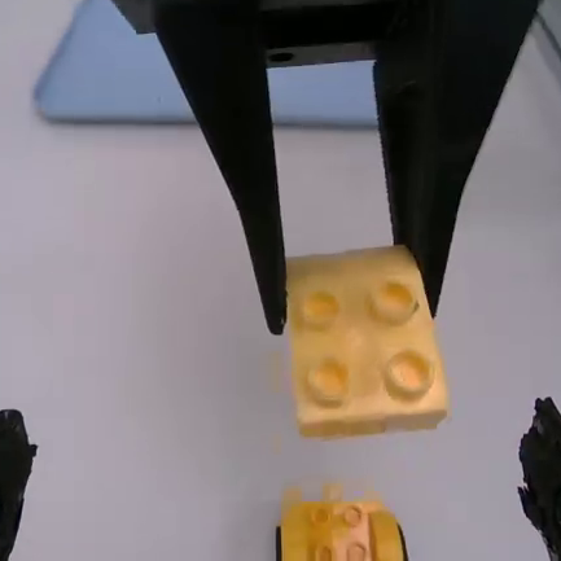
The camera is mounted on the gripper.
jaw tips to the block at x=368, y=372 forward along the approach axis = 1.6 centimetres
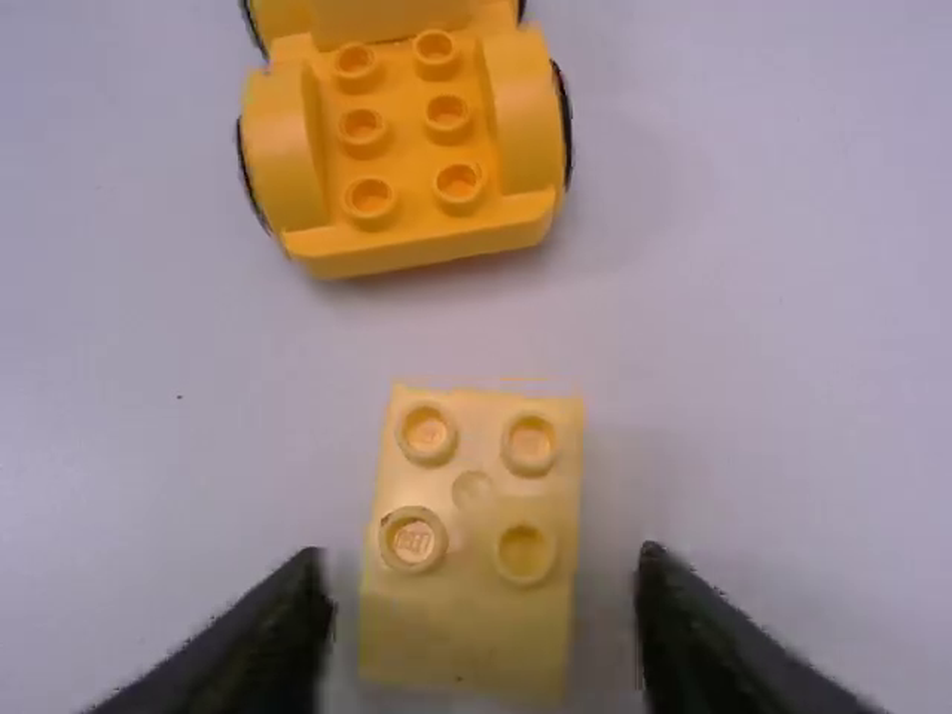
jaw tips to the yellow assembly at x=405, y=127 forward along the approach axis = 5.0 centimetres
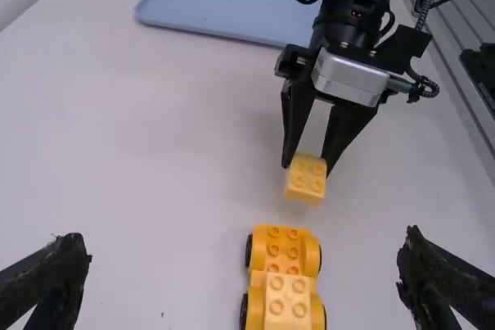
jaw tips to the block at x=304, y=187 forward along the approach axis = 15.4 centimetres
